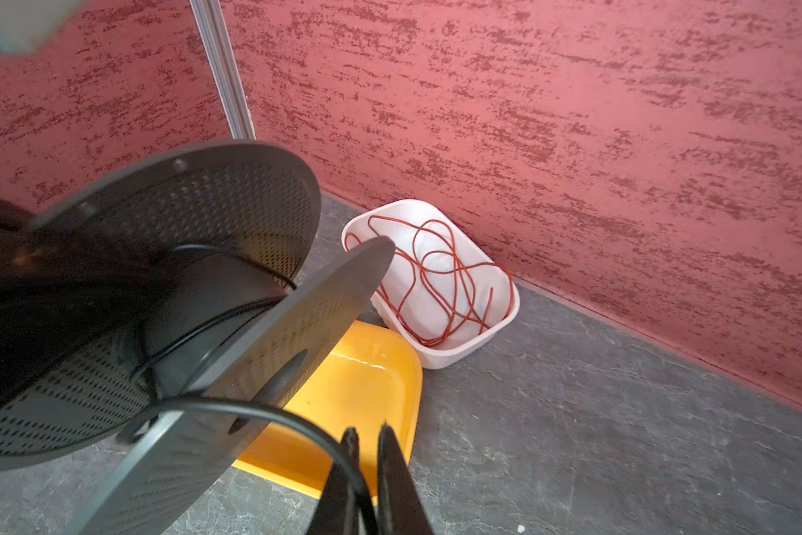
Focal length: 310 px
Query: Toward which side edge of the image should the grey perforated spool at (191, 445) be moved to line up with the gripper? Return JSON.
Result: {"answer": "right"}
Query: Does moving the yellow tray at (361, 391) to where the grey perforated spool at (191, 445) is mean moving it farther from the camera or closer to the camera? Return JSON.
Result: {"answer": "closer"}
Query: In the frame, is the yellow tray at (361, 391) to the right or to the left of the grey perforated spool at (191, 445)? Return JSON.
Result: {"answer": "right"}
